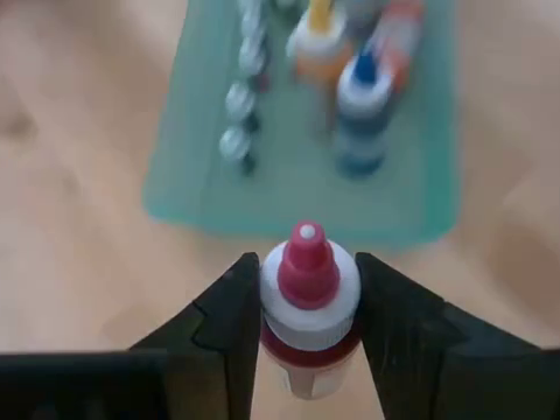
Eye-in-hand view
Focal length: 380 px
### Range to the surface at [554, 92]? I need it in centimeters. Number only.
27.5

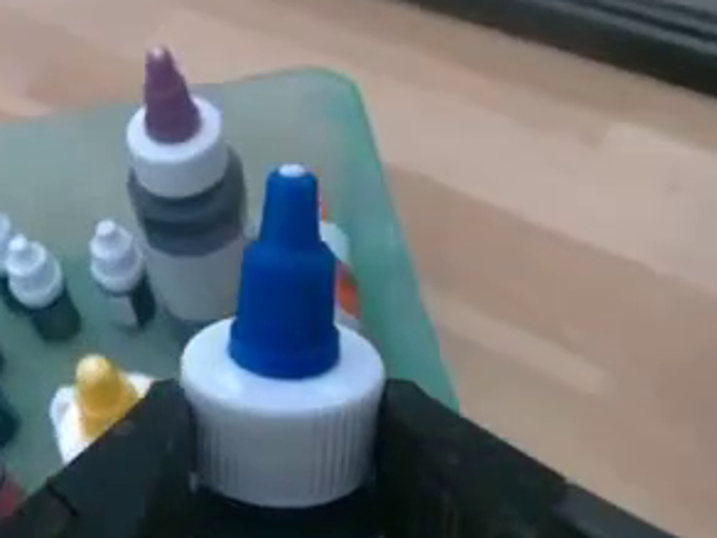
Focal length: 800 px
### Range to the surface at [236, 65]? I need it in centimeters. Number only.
37.7

